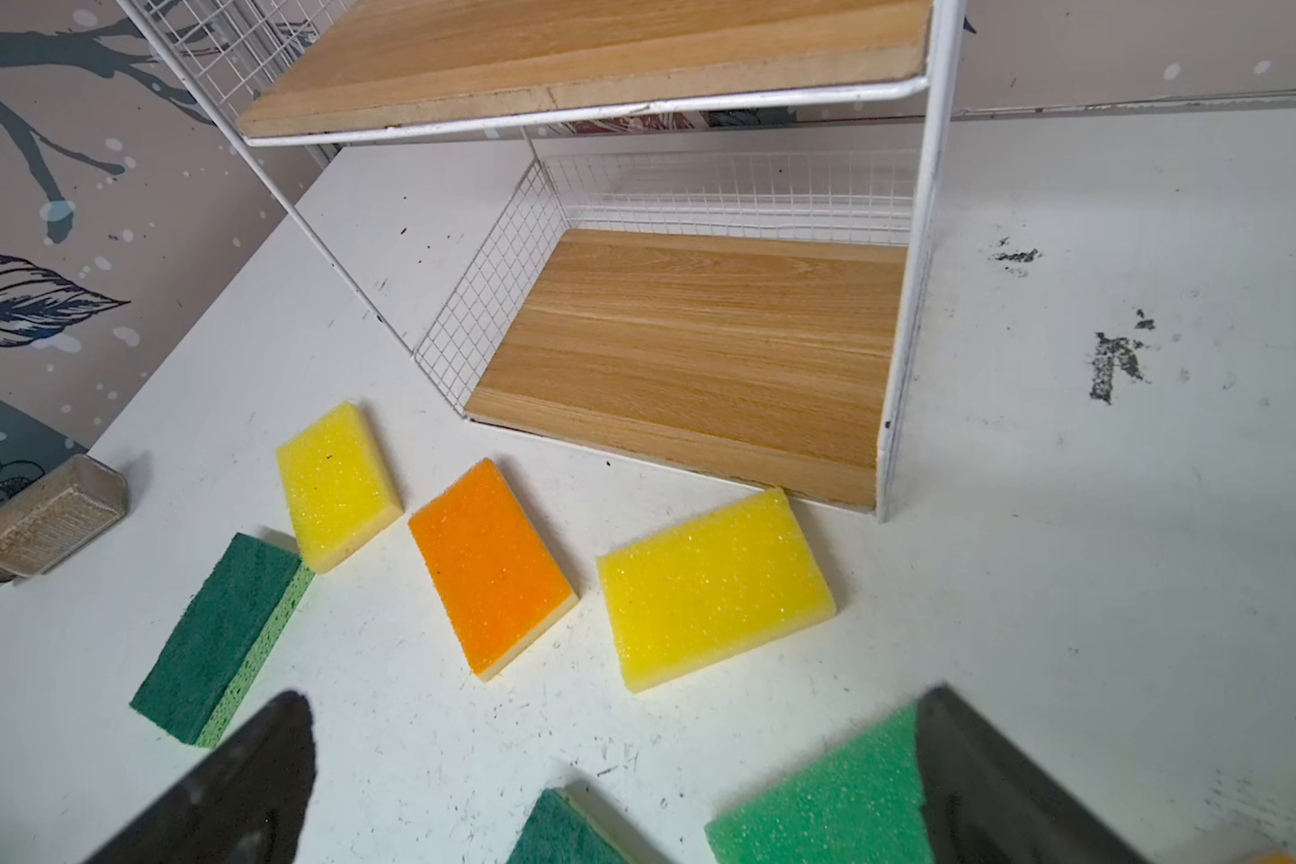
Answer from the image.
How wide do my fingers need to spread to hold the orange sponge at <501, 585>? Approx. 6.9 cm.
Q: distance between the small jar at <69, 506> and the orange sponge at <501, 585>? Approx. 40.1 cm.
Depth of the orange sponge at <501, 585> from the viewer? Approx. 36.5 cm.
